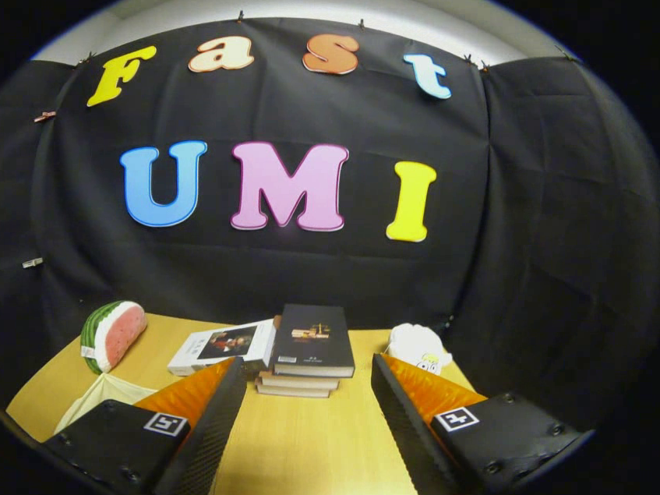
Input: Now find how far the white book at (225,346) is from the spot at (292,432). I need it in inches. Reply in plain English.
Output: Approximately 10.6 in.
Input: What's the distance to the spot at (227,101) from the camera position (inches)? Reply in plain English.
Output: Roughly 25.2 in.
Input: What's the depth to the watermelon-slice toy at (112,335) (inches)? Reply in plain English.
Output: That's 16.8 in.
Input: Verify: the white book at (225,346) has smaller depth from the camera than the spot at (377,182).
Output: yes
